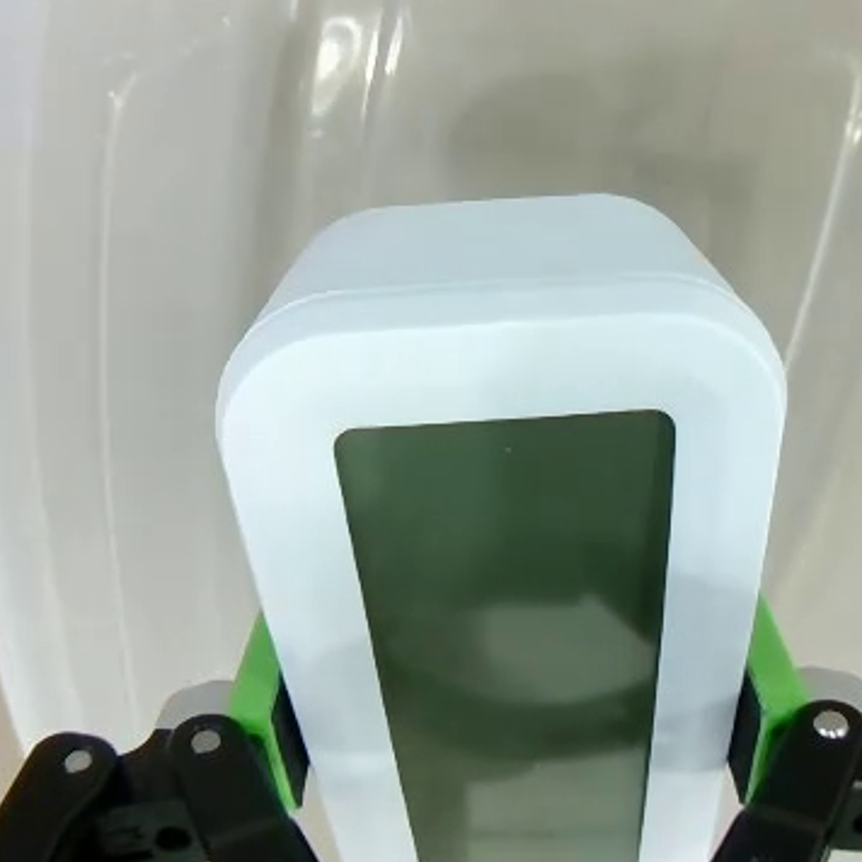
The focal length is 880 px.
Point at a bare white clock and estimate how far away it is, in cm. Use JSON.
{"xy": [504, 560], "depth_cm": 10.0}
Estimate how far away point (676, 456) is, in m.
0.095
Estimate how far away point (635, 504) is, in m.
0.097
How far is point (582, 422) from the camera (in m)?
0.093
